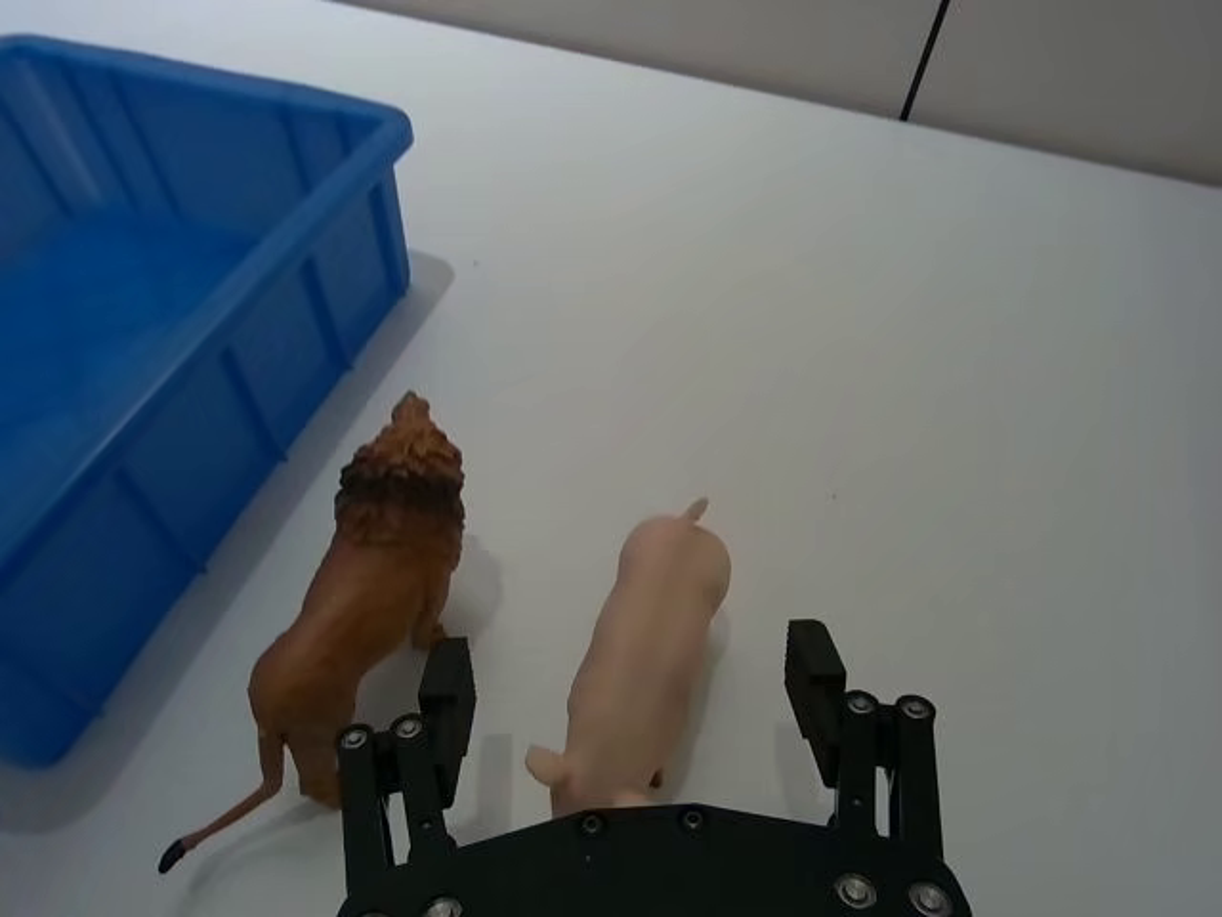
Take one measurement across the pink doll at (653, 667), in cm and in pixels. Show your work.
Real span ≈ 3.1 cm
Endpoints: (590, 639), (700, 689)
Span in the image = √((700 - 590)² + (689 - 639)²) = 121 px
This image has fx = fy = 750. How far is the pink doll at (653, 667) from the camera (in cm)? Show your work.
Distance from the camera = focal length · real span / span in the image = 750 · 3.1 / 121 = 19.2 cm
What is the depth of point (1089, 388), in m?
0.304
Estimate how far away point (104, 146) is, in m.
0.318
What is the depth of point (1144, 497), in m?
0.269
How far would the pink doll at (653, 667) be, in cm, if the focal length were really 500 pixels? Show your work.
Distance from the camera = focal length · real span / span in the image = 500 · 3.1 / 121 = 12.8 cm
